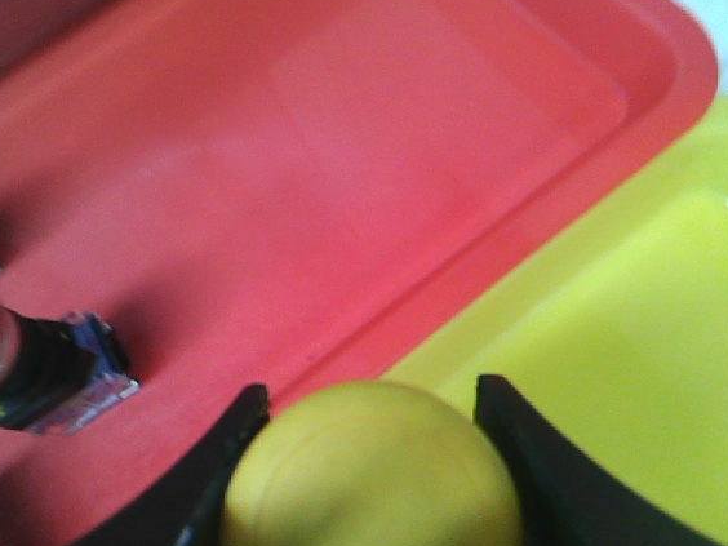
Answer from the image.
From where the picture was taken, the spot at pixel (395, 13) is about 10.9 inches away.
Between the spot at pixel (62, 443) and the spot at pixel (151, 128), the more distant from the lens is the spot at pixel (151, 128).
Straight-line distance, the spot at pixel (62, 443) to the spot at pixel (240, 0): 8.0 inches.
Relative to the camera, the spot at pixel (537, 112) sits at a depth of 9.9 inches.
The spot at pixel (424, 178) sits 9.8 inches from the camera.
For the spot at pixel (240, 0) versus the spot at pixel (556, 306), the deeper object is the spot at pixel (240, 0).
